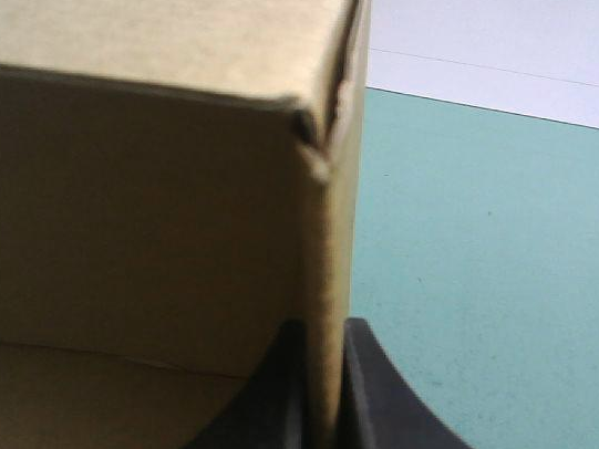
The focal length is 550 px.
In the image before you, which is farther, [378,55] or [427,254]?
[378,55]

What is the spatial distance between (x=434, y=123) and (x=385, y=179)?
0.094 meters

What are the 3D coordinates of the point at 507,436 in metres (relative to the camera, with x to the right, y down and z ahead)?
(0.106, 0.108, 0.279)

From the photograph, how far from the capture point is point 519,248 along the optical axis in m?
0.372

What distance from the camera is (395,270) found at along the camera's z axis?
34.9 cm

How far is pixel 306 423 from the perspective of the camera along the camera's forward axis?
8.7 centimetres

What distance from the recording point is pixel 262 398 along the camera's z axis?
0.086 m

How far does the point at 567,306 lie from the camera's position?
0.341 meters

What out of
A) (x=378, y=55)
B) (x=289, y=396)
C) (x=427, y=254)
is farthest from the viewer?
(x=378, y=55)

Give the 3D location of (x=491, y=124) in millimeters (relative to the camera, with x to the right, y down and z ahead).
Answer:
(168, -88, 475)

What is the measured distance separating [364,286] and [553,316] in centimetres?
11.7

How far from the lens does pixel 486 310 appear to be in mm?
333

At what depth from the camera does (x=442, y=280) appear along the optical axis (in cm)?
34.7

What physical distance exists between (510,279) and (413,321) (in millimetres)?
79

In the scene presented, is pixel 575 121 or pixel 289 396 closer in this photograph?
pixel 289 396

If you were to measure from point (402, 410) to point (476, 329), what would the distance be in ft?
0.847

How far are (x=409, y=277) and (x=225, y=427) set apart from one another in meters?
0.279

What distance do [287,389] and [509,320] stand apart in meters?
0.275

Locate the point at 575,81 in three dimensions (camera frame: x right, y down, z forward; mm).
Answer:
(276, -144, 541)

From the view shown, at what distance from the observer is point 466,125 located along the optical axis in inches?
18.50

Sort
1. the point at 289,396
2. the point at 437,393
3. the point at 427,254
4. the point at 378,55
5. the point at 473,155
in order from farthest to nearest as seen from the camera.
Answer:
the point at 378,55 > the point at 473,155 > the point at 427,254 > the point at 437,393 > the point at 289,396

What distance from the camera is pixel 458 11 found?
2.065ft

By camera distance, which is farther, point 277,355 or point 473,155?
point 473,155
